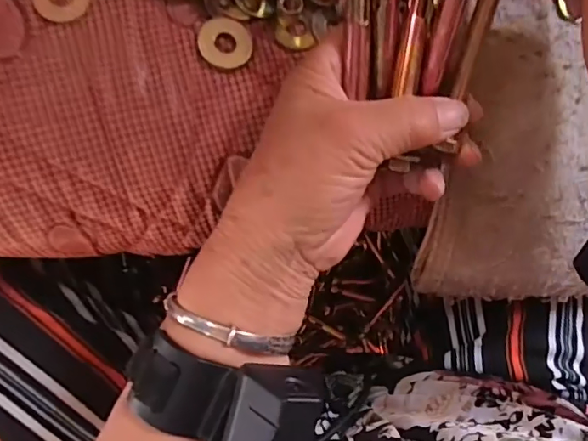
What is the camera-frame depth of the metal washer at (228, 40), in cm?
24.3
